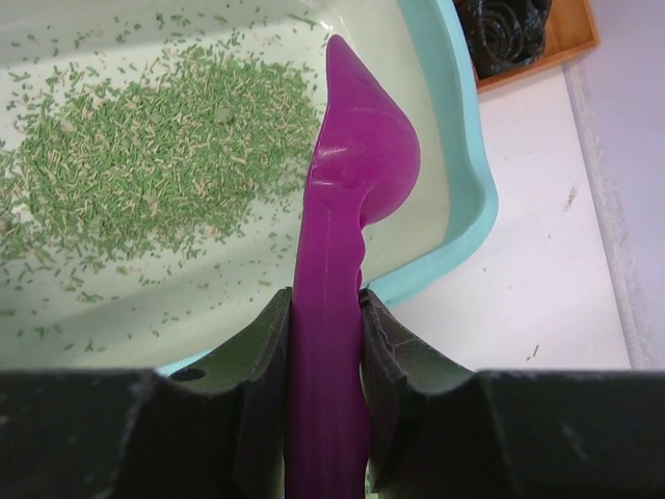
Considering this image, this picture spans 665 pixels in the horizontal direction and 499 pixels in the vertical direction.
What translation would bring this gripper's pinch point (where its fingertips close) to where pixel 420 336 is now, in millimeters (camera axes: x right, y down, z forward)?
(96, 74, 283)

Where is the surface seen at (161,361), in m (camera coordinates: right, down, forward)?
(-0.150, 0.097, 0.354)

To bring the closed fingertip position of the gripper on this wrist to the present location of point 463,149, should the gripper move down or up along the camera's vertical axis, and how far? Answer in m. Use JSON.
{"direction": "up", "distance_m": 0.085}

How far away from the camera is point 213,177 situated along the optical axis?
14.10 inches

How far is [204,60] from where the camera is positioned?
0.36 meters

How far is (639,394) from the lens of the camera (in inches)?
1.31

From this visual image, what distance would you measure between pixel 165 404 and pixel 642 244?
57.5 cm

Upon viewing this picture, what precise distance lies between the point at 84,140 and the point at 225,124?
0.12 m

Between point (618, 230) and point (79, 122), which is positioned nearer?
point (79, 122)

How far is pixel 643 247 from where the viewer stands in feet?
1.54

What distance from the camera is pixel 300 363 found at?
110mm

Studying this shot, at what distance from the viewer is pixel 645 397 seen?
3.3 cm

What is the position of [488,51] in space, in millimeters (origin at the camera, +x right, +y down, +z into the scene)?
(146, -185, 374)

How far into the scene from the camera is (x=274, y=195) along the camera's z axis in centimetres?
37.9

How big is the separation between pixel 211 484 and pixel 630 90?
21.45 inches

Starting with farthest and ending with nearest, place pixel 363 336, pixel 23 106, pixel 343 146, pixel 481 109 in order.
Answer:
pixel 481 109 > pixel 23 106 > pixel 343 146 > pixel 363 336

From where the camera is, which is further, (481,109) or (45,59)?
(481,109)

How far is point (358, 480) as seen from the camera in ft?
0.32

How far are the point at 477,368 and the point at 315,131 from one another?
0.31 m

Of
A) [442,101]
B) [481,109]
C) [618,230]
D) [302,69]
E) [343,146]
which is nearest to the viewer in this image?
[343,146]

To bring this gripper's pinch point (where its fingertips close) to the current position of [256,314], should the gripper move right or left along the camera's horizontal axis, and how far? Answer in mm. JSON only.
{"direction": "left", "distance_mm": 69}

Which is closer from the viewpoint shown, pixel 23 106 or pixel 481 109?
pixel 23 106

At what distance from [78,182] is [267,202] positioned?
15.5 cm

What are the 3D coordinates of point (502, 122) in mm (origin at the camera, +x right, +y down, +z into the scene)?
(194, -147, 460)

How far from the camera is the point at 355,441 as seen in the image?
10.0 centimetres

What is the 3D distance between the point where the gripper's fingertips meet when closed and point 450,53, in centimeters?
19.7

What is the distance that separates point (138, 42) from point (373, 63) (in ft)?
0.68
